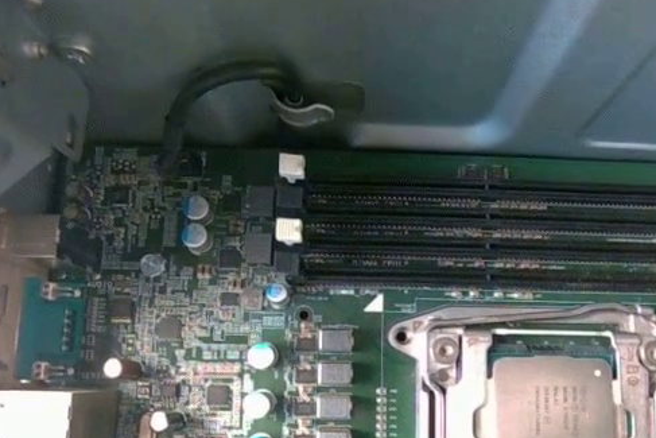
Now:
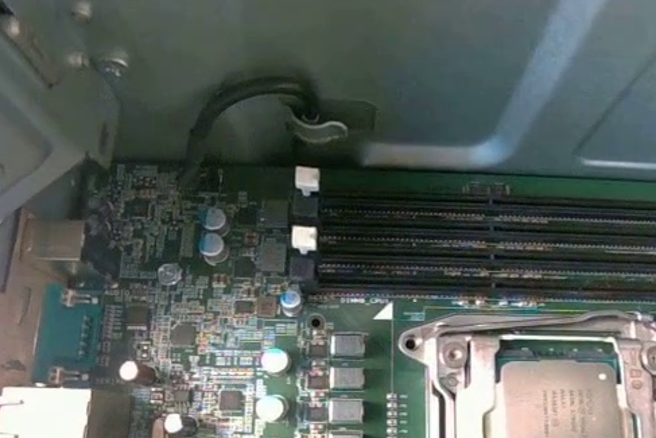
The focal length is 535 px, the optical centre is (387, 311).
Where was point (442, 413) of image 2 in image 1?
[432, 409]
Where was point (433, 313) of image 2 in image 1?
[424, 305]
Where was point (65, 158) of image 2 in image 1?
[28, 156]
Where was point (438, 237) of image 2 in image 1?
[431, 225]
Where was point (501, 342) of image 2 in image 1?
[494, 337]
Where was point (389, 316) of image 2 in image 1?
[380, 308]
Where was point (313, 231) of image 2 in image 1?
[297, 223]
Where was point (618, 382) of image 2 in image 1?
[614, 378]
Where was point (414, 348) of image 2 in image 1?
[404, 341]
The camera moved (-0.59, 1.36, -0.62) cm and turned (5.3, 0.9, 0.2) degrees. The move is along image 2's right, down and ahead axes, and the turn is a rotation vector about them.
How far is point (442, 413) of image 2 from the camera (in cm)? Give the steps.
In image 1: (432, 409)
Lens distortion: small
Without the rotation = (432, 409) rotated by (-5.3, -0.9, -0.2) degrees = (425, 461)
Shift in y = 461 - 413 = 48 px
Pixels from centre = 461 - 311 = 150 px
Depth = (focal length * move down - pixels from centre * move ahead) / shift = (535 * 1.36 - 150 * (-0.62)) / 48 = (727.6 - (-93)) / 48 = 820.6 / 48 = 17.1 cm
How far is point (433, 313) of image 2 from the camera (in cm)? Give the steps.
In image 1: (424, 305)
Lens distortion: small
Without the rotation = (424, 305) rotated by (-5.3, -0.9, -0.2) degrees = (416, 354)
Shift in y = 354 - 313 = 41 px
Pixels from centre = 354 - 311 = 43 px
Depth = (focal length * move down - pixels from centre * move ahead) / shift = (535 * 1.36 - 43 * (-0.62)) / 41 = (727.6 - (-26.66)) / 41 = 754.26 / 41 = 18.4 cm
